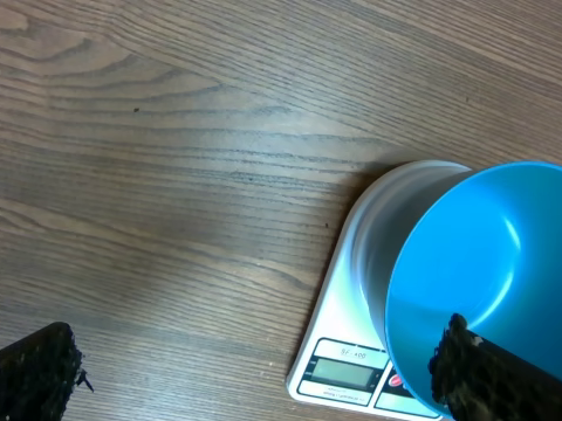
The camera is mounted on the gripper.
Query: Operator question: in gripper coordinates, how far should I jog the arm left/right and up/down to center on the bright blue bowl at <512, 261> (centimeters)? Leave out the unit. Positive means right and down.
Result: (19.3, 9.2)
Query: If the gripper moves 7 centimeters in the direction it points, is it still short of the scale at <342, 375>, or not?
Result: Yes.
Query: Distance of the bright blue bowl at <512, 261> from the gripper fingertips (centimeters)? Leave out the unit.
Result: 27.6
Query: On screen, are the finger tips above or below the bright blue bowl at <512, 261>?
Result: Below.
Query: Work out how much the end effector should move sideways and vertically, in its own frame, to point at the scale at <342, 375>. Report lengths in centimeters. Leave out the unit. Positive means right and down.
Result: (6.5, 18.6)
